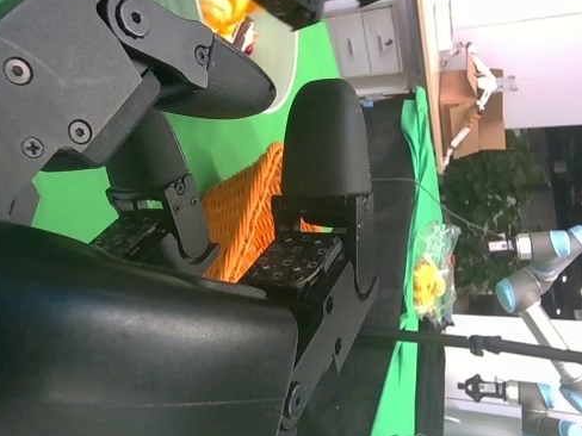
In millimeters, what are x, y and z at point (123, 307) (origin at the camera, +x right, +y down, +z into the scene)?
(-28, 15, 78)

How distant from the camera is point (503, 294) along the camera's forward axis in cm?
160.5

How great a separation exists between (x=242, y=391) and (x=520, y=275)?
167.2 centimetres

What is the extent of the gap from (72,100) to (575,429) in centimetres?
156.4

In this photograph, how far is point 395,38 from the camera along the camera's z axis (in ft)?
6.775

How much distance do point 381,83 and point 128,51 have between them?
2292 millimetres

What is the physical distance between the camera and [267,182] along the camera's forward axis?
440 millimetres

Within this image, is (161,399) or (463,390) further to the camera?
(463,390)

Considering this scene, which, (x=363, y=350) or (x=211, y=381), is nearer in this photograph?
(x=211, y=381)

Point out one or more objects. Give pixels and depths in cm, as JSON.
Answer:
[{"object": "bowl", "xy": [279, 55], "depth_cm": 45.4}]

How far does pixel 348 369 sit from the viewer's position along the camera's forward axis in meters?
0.973

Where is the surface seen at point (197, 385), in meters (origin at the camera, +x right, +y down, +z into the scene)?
(-0.017, 0.031, 0.087)

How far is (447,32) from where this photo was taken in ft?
7.114

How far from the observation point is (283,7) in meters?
0.314

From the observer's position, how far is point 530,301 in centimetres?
156.4

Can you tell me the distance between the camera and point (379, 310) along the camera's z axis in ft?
3.391

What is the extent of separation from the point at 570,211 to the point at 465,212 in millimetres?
1603

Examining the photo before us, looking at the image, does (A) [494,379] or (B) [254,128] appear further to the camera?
(A) [494,379]
